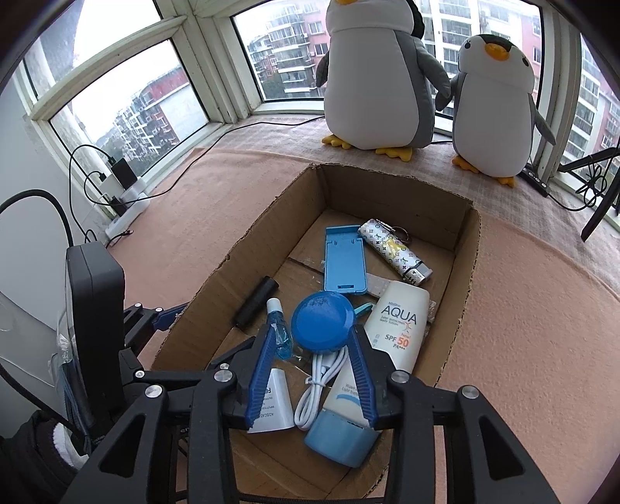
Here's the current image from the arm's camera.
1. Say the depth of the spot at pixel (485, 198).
about 0.241 m
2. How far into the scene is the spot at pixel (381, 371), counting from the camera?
about 0.081 m
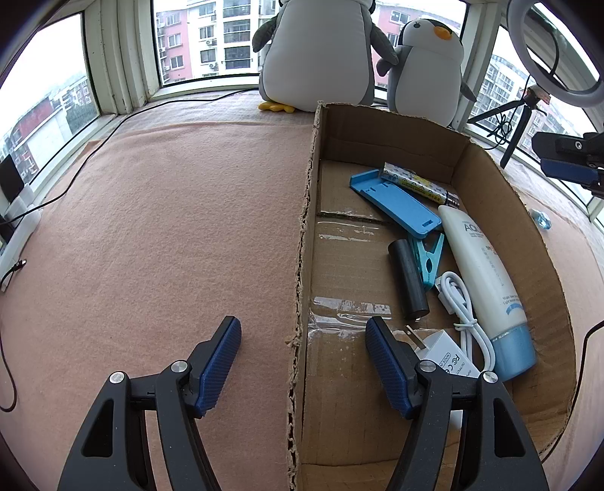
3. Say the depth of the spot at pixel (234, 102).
about 0.329 m
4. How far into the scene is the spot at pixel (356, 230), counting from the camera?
about 0.168 m
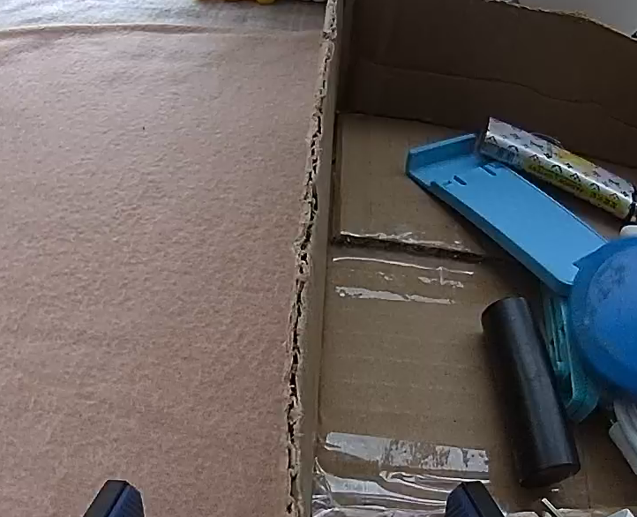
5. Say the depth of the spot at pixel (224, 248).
about 0.176 m
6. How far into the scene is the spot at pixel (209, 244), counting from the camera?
about 0.176 m
